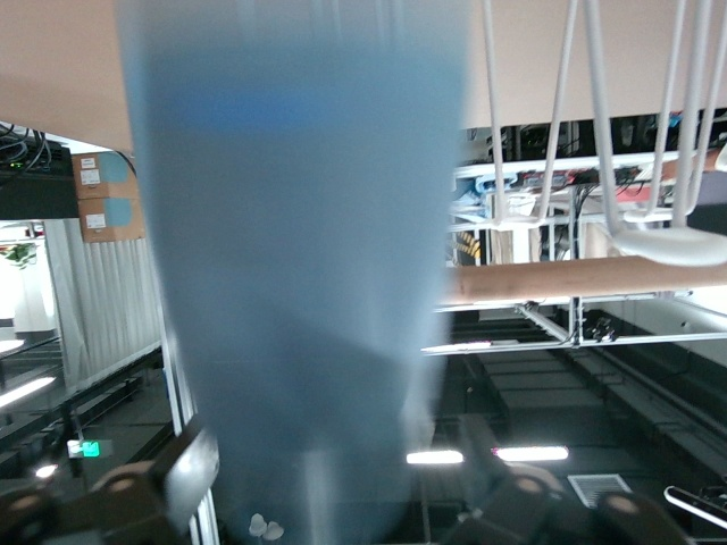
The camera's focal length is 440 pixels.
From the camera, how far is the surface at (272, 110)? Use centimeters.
11.1 cm.
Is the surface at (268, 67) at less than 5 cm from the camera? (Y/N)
N.
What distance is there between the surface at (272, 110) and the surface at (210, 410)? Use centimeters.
8.8 cm.
